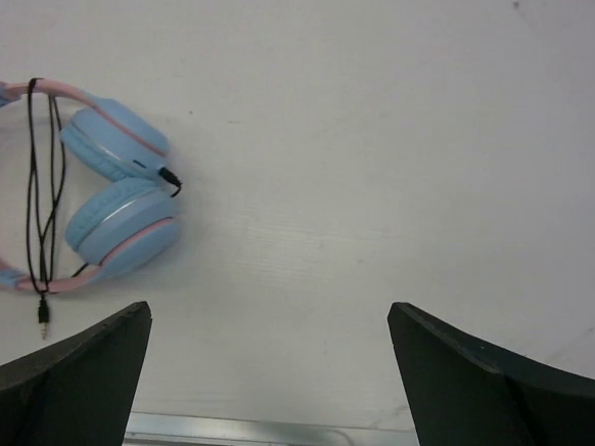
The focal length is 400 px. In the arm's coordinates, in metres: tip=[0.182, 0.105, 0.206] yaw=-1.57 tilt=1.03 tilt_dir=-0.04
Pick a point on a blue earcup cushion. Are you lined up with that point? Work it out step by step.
Blue earcup cushion: pixel (128, 189)
Going straight down, the gripper lands at: (251, 315)
Offset right in the picture ≈ -0.092 m
Offset up in the picture ≈ 0.089 m
Picture right, in the arm's axes = (cos(yaw), sin(yaw)) = (cos(-1.57), sin(-1.57)) = (0.001, -1.000)
Picture up, in the arm's axes = (-sin(yaw), cos(yaw)) = (1.000, 0.001)
Move = offset right * picture right + offset up * picture up = -0.092 * (0.001, -1.000) + 0.089 * (1.000, 0.001) = (0.089, 0.092) m
New position = tip + move = (0.182, 0.105) + (0.089, 0.092) = (0.271, 0.197) m
Distance to move = sqrt(0.089^2 + 0.092^2) = 0.128 m
Lined up (within 0.02 m)? 0.128 >= 0.02, so no
